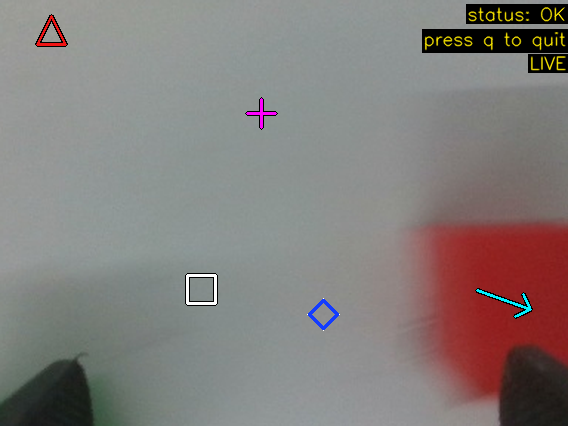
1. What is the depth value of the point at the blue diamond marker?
24.3 centimetres.
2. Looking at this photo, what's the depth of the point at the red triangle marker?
24.0 centimetres.
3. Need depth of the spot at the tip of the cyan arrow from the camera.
18.4 centimetres.
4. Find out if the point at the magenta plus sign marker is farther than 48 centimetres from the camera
No.
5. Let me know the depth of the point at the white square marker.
24.3 centimetres.
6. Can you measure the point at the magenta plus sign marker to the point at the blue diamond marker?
7.6 centimetres.
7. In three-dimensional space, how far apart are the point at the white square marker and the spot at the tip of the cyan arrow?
11.4 centimetres.
